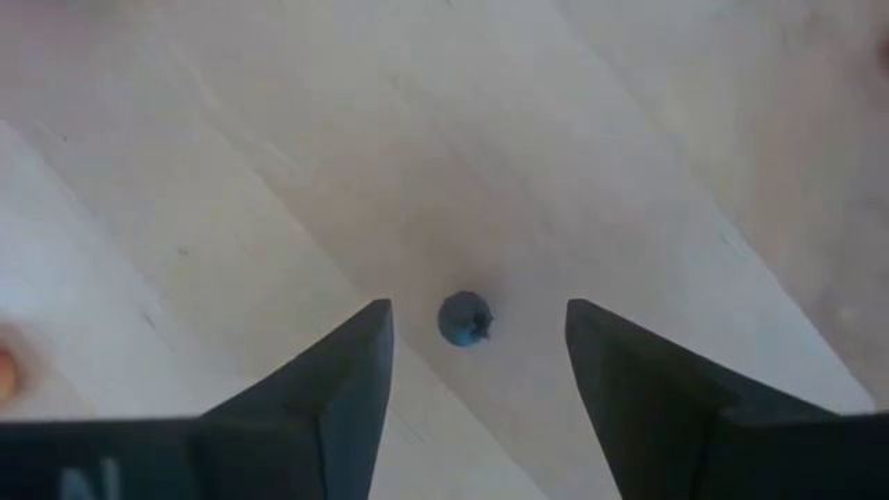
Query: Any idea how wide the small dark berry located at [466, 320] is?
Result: 0.6 inches
